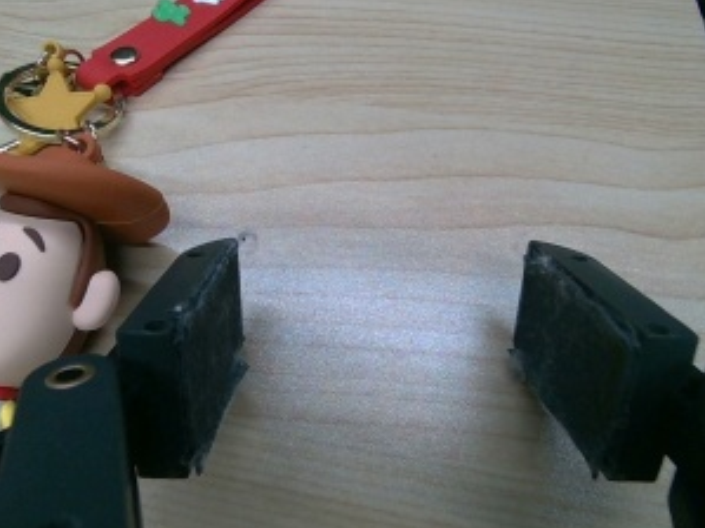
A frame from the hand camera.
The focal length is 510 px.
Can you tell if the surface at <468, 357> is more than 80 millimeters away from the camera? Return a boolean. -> True
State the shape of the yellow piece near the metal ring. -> It is shaped like a star with rounded tips.
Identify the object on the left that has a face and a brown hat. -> It is a keychain figure of a cowboy.
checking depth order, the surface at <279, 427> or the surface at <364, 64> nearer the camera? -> surface at <279, 427>
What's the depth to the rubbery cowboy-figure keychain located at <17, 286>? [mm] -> 85
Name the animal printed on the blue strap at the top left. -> The strap is red, not blue, and no animal is visible on it.
